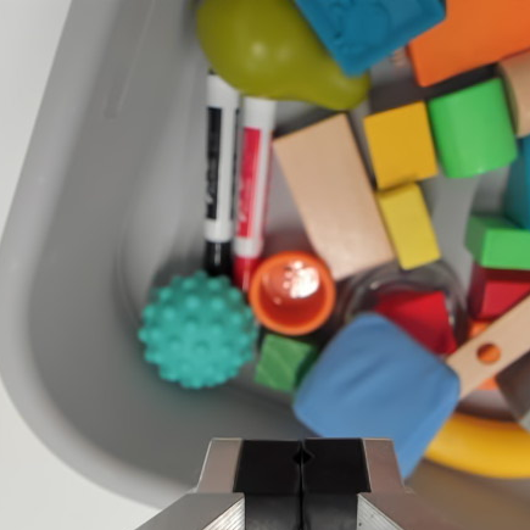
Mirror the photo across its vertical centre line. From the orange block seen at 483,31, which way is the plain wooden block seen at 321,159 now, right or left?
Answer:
Right
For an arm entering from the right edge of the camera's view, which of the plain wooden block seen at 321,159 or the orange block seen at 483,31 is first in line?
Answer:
The orange block
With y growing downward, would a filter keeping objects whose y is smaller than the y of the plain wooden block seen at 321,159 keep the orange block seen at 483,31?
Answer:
Yes
